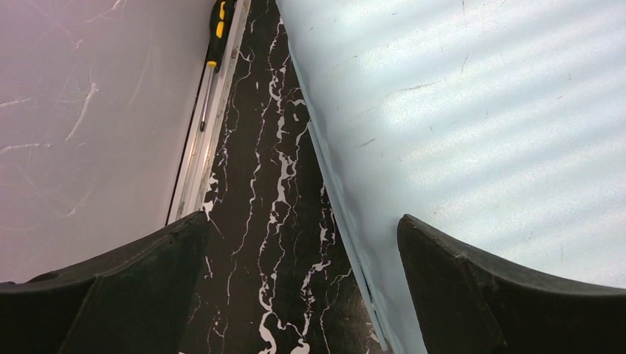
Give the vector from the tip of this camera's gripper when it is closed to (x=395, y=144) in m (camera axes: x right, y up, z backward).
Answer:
(0.046, 0.035, -0.010)

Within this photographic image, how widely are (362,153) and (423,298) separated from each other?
0.260 ft

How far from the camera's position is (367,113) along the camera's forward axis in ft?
0.546

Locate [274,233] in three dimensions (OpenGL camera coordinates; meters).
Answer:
(-0.041, -0.066, -0.396)

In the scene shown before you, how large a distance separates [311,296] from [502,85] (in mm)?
306

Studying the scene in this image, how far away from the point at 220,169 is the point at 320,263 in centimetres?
17.4

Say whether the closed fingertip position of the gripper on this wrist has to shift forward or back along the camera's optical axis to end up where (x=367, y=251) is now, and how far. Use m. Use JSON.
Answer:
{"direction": "forward", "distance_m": 0.033}

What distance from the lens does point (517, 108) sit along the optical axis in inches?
5.99

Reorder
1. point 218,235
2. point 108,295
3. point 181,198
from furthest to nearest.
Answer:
point 181,198, point 218,235, point 108,295

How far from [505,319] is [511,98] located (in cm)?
12.3

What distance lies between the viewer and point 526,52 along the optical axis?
156 mm

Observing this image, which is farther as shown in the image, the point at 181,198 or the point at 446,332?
the point at 181,198

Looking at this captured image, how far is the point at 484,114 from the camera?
0.505 ft

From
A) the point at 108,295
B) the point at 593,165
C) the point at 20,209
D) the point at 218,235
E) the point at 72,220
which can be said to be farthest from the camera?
the point at 218,235

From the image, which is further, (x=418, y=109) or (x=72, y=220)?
(x=72, y=220)

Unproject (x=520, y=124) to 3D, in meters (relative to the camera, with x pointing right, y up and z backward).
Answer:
(0.102, 0.027, -0.151)

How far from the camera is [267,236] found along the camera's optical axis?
15.61 inches

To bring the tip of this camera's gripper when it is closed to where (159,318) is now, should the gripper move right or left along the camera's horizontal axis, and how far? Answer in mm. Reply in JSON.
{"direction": "left", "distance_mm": 45}

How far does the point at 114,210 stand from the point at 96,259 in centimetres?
31.0

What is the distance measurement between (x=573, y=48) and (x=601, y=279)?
108 mm

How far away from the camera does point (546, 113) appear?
0.492 ft

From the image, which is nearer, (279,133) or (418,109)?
(418,109)

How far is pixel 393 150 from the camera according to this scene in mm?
160

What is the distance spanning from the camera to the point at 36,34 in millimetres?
235

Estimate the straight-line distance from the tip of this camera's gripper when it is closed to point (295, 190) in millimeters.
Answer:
250

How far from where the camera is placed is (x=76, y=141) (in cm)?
28.8

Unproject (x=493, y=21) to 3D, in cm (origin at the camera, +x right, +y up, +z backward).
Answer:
(9.5, 8.1, -16.1)
